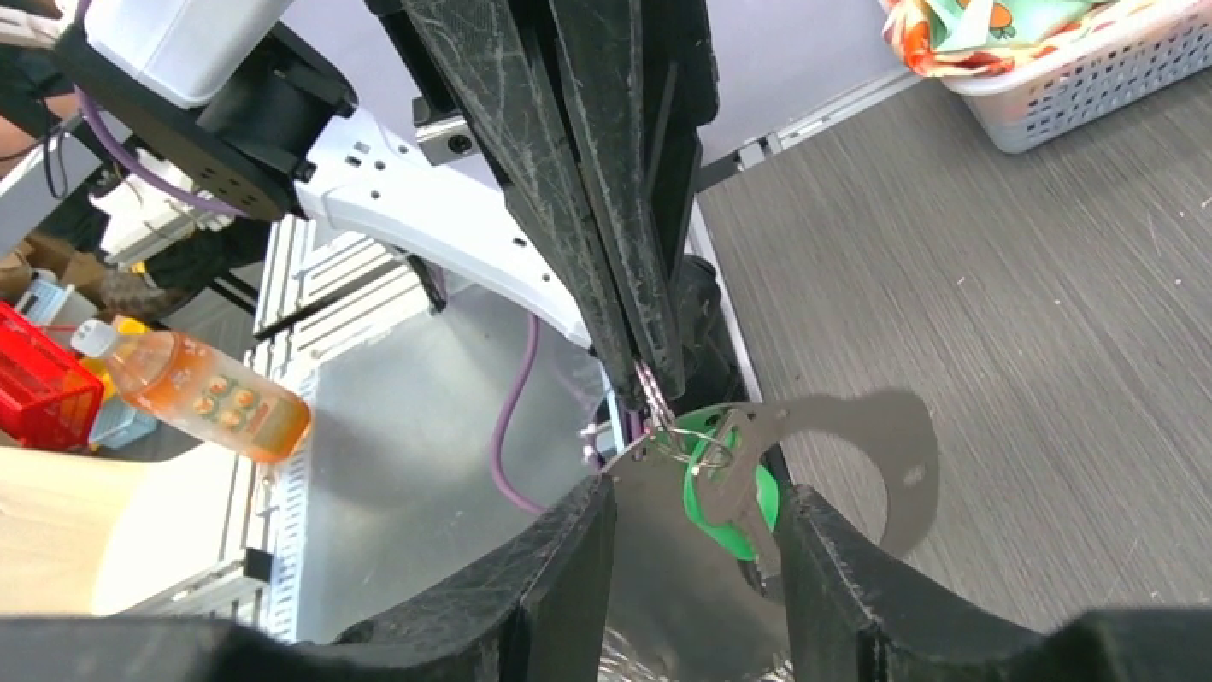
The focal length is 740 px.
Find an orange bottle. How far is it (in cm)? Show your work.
Position in the image: (182, 382)
Opposite edges: (170, 424), (208, 348)
Size in the image = sqrt((208 - 170)^2 + (424 - 348)^2) = 85 px
Actual size ≈ 7.6 cm
Depth = focal length * actual size / size in the image = 740 * 7.6 / 85 = 66.2 cm
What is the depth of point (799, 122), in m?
0.711
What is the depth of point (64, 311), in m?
2.533
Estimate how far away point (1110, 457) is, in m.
0.451
